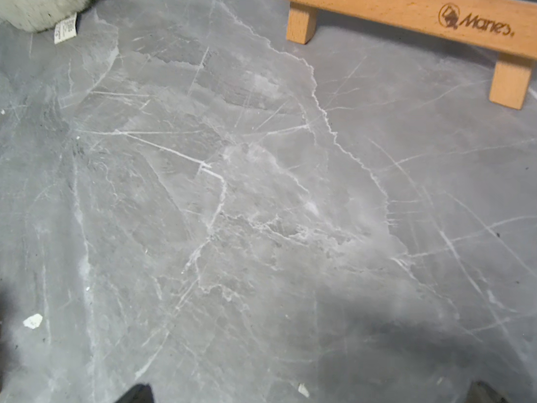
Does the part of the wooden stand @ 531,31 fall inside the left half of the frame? No
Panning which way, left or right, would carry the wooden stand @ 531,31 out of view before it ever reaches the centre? Left
